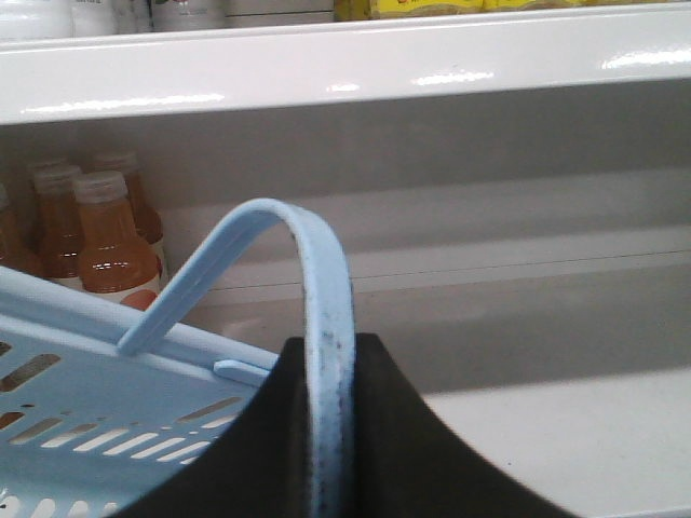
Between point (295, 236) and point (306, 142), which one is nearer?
point (295, 236)

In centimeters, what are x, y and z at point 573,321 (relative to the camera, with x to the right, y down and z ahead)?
(25.1, 8.8, 55.7)

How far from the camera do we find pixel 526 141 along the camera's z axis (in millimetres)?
584

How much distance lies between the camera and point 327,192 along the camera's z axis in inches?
22.30

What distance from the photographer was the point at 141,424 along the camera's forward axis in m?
0.232

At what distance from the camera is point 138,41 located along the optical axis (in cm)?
21.4

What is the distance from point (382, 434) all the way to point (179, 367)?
14.9cm

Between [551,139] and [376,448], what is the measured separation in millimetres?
579

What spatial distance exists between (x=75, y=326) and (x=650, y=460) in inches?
15.61

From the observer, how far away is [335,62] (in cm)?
21.9

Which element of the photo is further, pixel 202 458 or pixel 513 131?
pixel 513 131

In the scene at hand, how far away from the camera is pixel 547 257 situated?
648 mm

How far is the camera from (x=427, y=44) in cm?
22.3

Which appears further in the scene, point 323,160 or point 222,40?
point 323,160

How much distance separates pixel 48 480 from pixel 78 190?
23.3 centimetres

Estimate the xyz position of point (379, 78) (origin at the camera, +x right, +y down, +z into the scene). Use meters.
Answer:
(0.020, -0.067, 0.225)

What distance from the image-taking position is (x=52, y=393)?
0.666ft

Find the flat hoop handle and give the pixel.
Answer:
[319,313]
